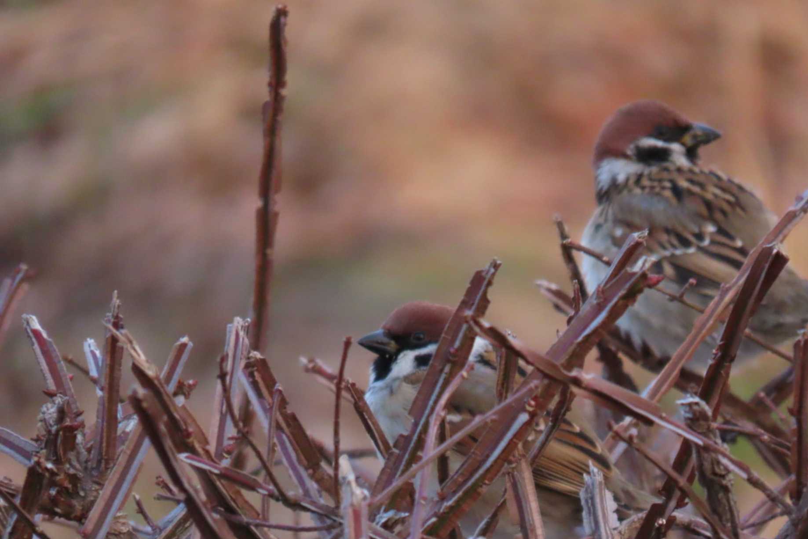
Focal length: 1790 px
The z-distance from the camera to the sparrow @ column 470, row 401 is 19.6 in.
